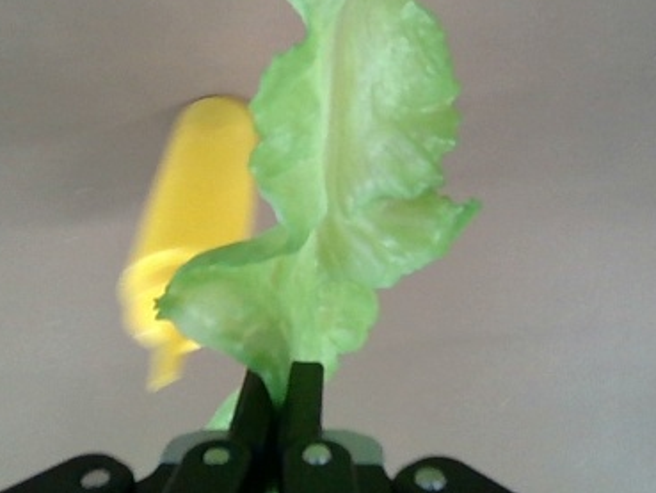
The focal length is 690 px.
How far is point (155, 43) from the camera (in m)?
0.37
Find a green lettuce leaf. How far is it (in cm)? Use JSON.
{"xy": [354, 114], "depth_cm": 15.3}
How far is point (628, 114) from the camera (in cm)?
40.2
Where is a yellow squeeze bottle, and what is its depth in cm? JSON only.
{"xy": [200, 200], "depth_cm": 30.6}
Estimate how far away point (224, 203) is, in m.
0.31
